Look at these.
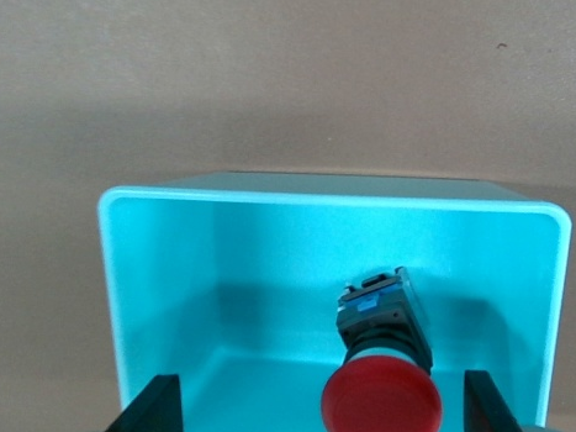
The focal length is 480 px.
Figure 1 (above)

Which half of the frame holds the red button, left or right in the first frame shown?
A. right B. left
A
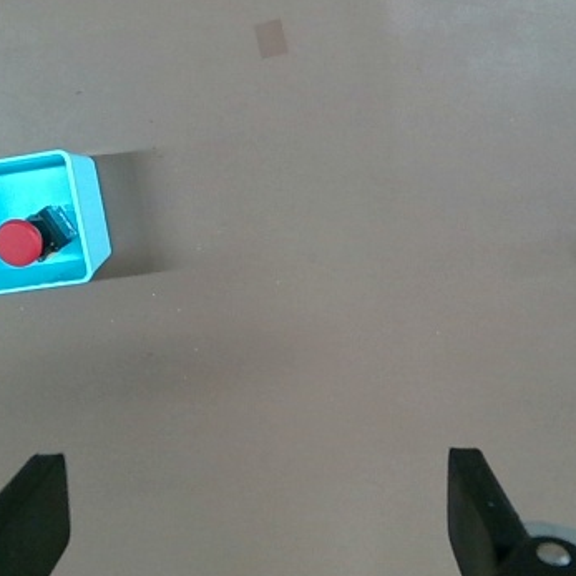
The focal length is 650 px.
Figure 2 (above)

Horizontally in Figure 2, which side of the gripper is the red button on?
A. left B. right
A
